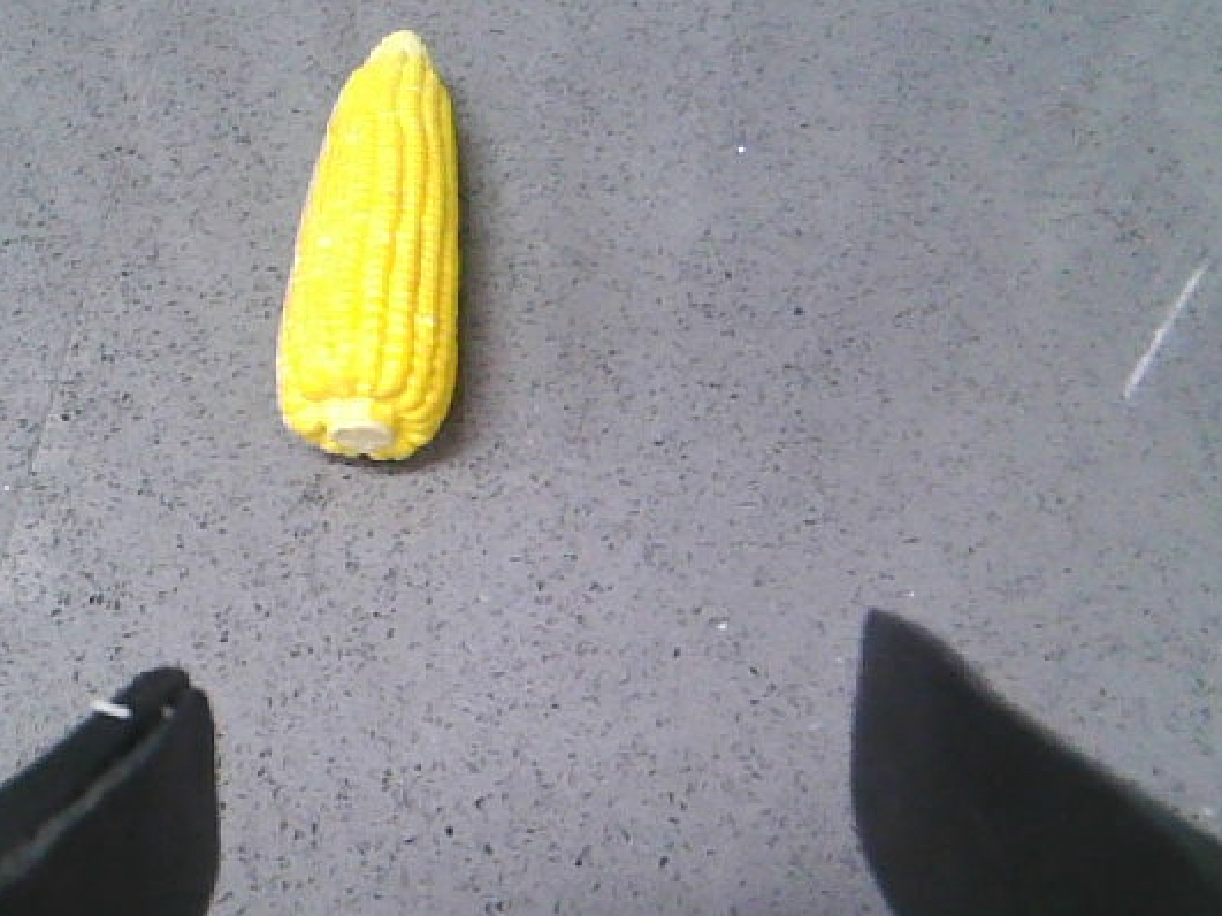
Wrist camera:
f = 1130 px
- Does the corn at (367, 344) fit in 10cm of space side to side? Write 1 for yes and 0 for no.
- 1
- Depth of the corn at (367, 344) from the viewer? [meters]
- The camera is 0.312m from the corn at (367, 344).
